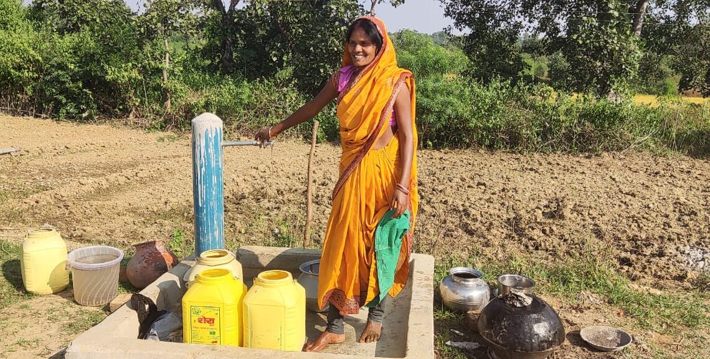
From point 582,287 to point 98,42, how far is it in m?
8.97

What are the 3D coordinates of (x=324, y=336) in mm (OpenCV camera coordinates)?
(-152, 770, 2725)

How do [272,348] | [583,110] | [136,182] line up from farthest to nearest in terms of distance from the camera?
[583,110]
[136,182]
[272,348]

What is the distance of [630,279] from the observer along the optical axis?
4.18 meters

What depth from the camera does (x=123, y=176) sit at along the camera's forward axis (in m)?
6.75

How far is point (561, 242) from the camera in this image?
474 centimetres

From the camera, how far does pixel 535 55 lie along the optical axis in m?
12.2

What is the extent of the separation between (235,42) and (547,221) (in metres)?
8.38

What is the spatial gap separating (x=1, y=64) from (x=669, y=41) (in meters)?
14.0

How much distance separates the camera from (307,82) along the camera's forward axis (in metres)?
10.4

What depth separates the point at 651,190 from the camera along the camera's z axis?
6211mm

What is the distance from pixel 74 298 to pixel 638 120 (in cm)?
808

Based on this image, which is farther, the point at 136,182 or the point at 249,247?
the point at 136,182

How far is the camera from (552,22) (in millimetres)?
11156

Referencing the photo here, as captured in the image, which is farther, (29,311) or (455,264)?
(455,264)

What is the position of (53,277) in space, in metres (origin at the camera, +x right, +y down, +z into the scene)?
(-1.93, 0.63, 3.55)

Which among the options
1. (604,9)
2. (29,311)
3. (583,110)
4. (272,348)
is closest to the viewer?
(272,348)

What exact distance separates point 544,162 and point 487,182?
161 centimetres

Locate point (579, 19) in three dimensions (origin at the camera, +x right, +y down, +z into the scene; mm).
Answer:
(4056, -2897, 10008)

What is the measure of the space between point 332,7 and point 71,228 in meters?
6.43

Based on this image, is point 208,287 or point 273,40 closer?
point 208,287

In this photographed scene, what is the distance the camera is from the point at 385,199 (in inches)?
105

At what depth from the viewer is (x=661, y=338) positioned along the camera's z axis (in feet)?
10.9
